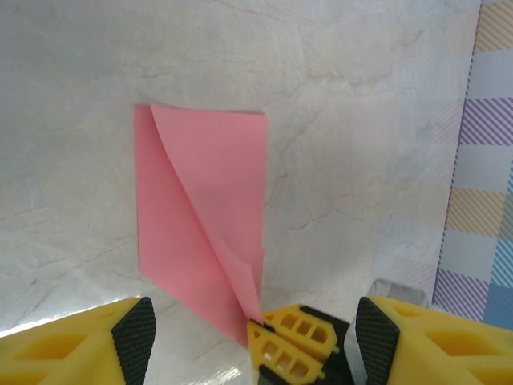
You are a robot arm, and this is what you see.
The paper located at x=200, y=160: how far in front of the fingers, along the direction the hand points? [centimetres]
11 centimetres
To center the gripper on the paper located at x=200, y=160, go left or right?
Left
